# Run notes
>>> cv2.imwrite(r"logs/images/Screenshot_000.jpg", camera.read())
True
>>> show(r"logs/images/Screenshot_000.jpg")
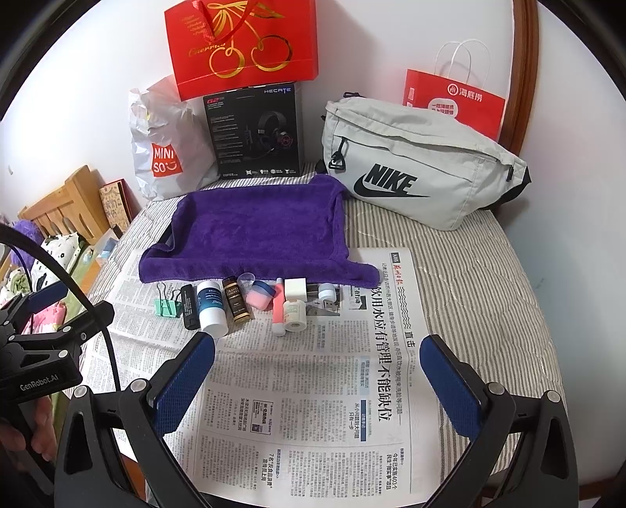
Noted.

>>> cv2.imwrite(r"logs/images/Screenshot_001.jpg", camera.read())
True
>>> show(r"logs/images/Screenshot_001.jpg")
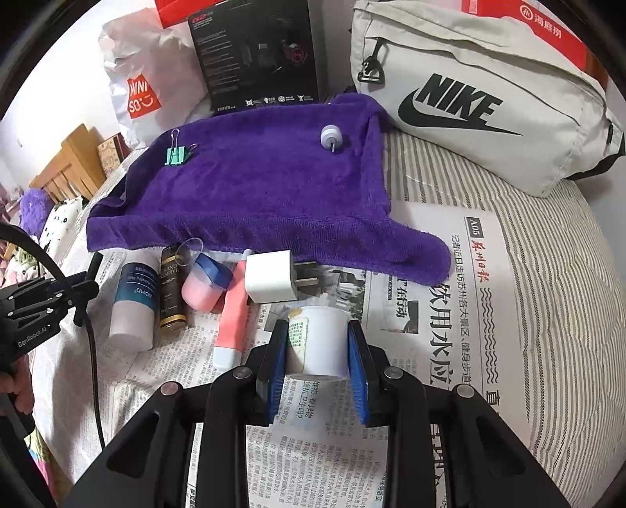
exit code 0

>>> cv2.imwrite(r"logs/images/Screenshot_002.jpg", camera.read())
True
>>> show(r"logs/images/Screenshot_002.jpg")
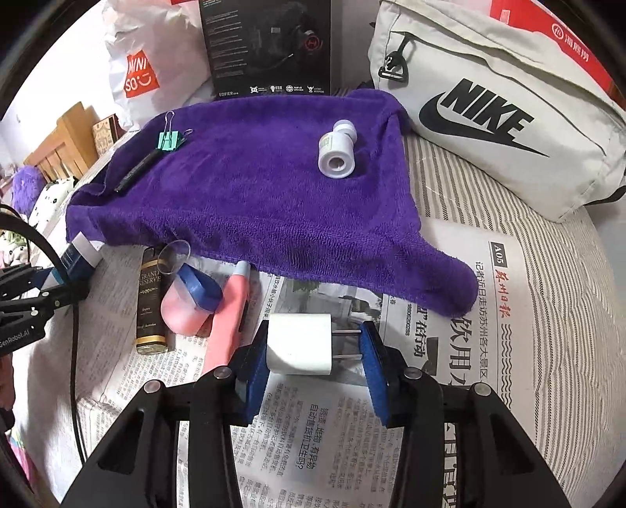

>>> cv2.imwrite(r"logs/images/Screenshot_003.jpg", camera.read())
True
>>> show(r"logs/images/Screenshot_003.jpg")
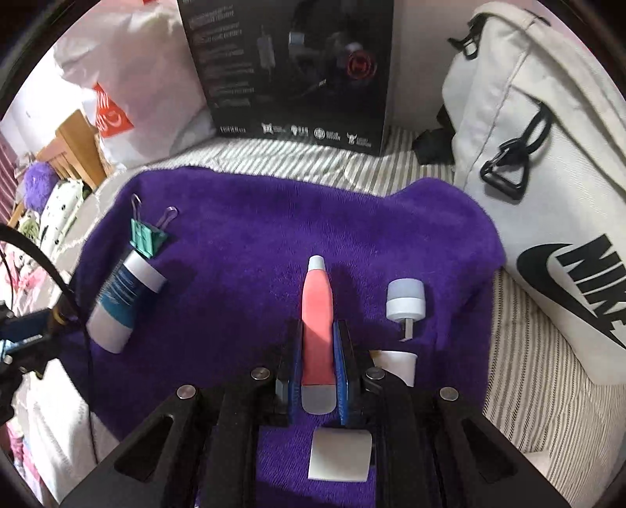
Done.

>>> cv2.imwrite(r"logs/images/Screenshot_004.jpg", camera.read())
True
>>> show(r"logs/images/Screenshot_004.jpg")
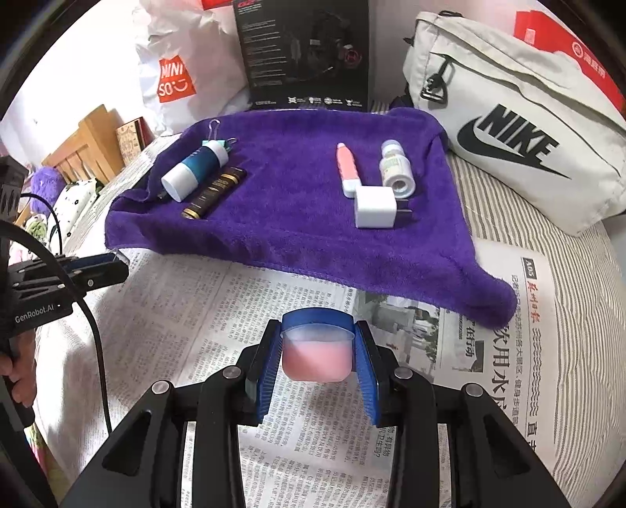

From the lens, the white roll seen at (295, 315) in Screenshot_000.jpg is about 283 mm away.
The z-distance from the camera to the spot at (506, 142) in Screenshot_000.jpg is 417 mm.
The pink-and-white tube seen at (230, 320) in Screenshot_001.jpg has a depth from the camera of 141 mm.
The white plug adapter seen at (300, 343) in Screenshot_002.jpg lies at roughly 99 mm from the camera.
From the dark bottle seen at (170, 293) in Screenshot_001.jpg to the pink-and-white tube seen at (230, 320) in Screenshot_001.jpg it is 60 mm.
